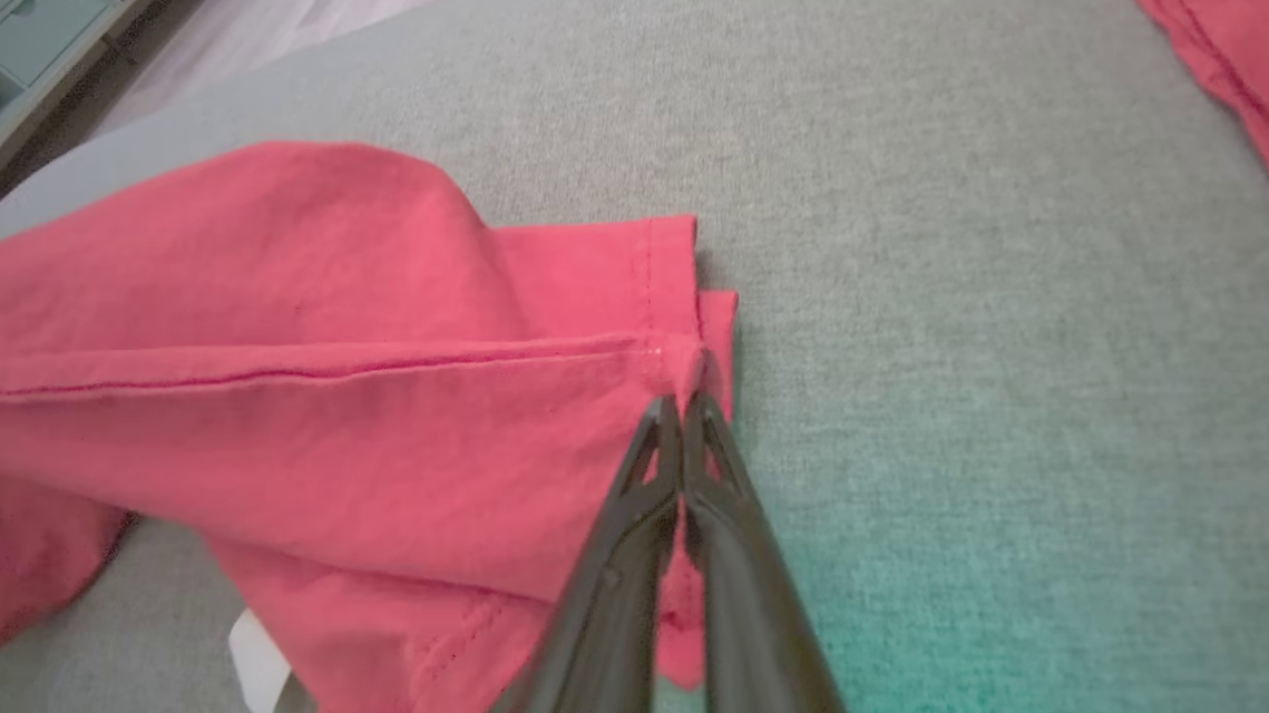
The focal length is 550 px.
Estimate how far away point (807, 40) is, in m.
0.184
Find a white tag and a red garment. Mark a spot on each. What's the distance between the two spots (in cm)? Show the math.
White tag: at (264, 670), depth ~ 13.8 cm
Red garment: at (333, 374), depth ~ 12.1 cm
Difference in the image plane ~ 8.3 cm
Depth difference = 13.8 - 12.1 = 1.7 cm
Total distance = sqrt(difference in the image plane**2 + depth difference**2) = sqrt(8.3**2 + 1.7**2) = 8.5 cm
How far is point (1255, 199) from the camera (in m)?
0.120
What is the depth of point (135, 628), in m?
0.157
